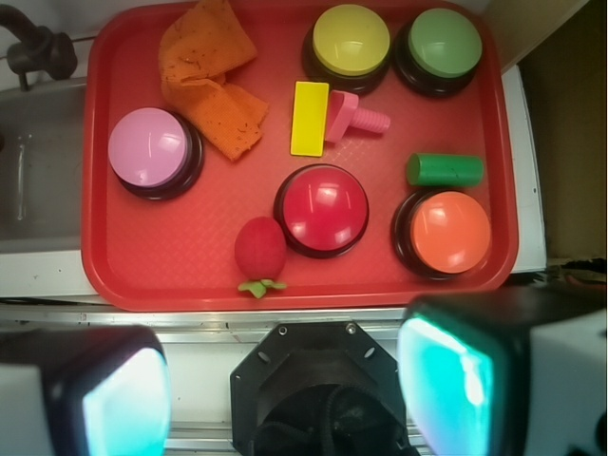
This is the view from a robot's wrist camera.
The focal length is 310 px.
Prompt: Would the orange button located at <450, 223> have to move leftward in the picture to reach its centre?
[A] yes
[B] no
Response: A

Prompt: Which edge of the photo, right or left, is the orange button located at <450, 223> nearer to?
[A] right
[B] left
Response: A

